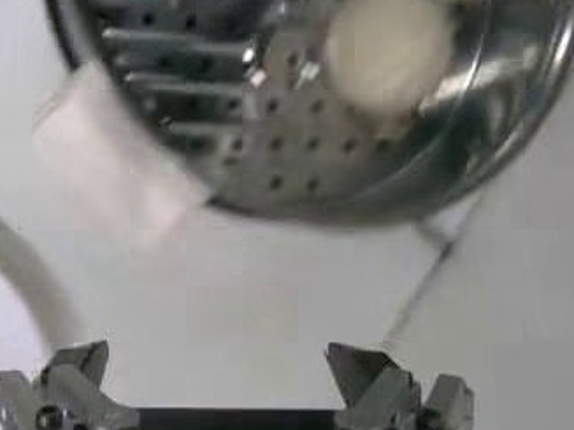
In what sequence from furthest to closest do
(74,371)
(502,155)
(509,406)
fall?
(509,406)
(502,155)
(74,371)

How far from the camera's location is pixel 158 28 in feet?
1.042

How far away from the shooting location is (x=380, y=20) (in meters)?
0.342

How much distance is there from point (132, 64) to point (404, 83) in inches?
6.29

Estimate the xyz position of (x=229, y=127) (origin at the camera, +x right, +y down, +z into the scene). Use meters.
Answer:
(-0.035, -0.051, 0.337)

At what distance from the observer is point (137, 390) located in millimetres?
461

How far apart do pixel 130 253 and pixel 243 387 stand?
15.4cm

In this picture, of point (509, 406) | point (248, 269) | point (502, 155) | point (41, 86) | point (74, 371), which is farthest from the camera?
point (509, 406)

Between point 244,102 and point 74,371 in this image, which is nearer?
point 74,371

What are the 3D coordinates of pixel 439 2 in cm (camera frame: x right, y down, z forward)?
(8.6, -12.3, 35.0)

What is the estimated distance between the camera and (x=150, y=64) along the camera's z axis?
0.317m

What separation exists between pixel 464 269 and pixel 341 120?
0.884ft

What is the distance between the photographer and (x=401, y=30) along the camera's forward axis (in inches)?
13.52

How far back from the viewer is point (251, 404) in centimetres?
50.4

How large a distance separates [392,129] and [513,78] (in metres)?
0.071

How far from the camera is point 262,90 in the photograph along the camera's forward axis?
344mm

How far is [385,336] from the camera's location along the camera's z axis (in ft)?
1.811

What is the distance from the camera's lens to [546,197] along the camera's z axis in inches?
23.92

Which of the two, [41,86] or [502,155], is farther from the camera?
[41,86]

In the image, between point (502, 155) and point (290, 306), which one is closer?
point (502, 155)

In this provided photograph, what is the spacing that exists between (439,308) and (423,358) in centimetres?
4.9

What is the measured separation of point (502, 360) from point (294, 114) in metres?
0.370

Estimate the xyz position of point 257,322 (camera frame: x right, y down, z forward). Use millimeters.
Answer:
(-27, 93, 500)
